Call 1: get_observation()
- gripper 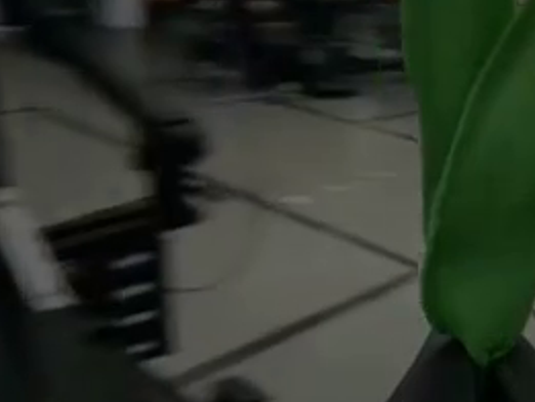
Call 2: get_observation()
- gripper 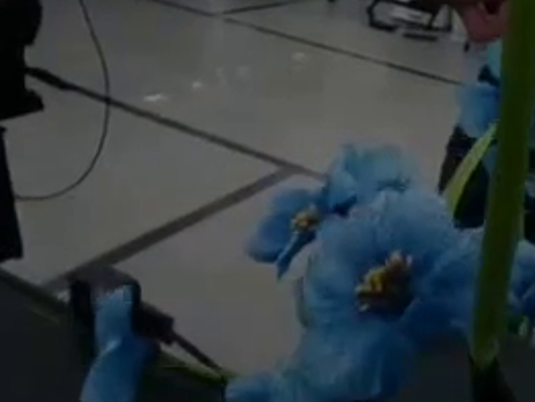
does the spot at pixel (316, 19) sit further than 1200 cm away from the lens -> no
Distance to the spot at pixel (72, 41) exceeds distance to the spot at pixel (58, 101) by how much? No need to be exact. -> 85 cm
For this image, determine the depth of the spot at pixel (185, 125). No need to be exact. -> 319 cm
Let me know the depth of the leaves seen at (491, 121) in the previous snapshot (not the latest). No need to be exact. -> 9 cm
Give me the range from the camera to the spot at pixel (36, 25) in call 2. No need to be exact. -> 93 cm
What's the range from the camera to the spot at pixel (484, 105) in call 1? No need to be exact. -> 9 cm
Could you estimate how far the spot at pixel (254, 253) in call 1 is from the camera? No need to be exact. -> 295 cm
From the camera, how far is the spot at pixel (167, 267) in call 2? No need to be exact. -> 217 cm
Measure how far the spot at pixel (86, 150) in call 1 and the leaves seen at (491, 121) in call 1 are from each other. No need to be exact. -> 436 cm
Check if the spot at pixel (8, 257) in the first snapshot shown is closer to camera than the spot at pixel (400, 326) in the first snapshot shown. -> yes
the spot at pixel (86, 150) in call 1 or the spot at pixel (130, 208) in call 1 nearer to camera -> the spot at pixel (130, 208) in call 1
